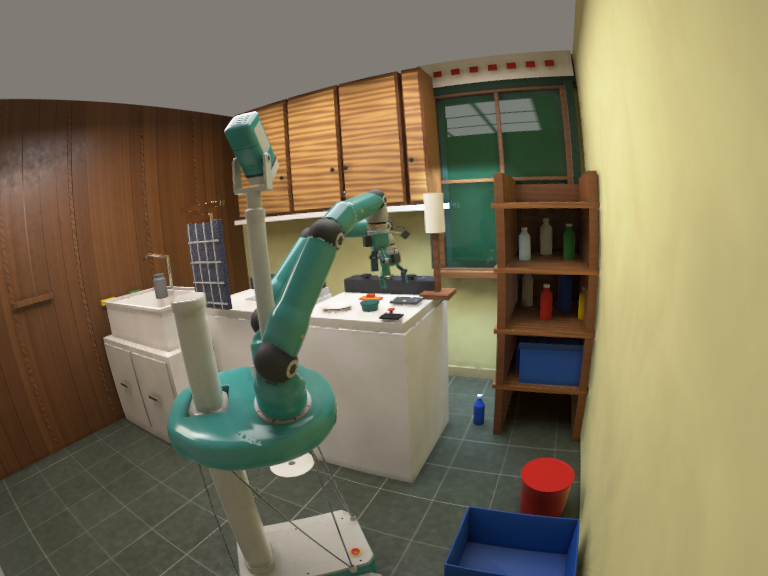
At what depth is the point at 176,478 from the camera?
6.408 ft

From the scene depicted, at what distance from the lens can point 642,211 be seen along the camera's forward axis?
2.890 feet

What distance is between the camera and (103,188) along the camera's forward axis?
2.445 m

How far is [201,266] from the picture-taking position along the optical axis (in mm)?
2101

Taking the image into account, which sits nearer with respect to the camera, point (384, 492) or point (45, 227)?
point (384, 492)

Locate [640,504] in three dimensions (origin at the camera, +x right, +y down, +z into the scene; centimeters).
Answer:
(56.9, 48.0, 63.6)

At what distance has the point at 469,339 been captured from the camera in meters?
3.168

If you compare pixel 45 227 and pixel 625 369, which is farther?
pixel 45 227

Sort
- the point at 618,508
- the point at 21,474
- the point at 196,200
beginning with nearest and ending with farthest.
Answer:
1. the point at 618,508
2. the point at 21,474
3. the point at 196,200

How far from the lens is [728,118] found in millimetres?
327

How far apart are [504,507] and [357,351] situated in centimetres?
110.0

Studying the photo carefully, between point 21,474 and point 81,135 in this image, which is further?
point 81,135

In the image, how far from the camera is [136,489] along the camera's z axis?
179.6 cm

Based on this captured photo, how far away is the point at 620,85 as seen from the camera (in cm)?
95.7

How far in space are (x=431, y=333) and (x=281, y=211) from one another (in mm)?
1816

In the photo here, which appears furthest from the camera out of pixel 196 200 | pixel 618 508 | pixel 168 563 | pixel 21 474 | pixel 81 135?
pixel 196 200

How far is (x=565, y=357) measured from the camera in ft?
6.857

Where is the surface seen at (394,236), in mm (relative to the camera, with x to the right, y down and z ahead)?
(88, -434, 3252)

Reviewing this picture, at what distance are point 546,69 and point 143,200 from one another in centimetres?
336.8

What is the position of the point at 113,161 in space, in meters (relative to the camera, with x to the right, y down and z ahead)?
(-2.186, -1.022, 2.496)

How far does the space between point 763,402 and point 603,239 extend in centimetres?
163.5

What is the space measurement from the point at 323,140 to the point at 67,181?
205.7cm

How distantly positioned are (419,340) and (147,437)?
216.3 cm
